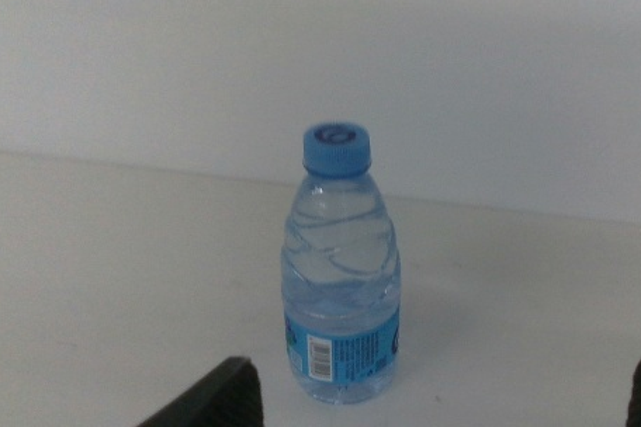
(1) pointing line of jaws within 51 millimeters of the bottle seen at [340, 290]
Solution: no
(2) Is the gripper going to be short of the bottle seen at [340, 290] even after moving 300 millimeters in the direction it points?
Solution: no
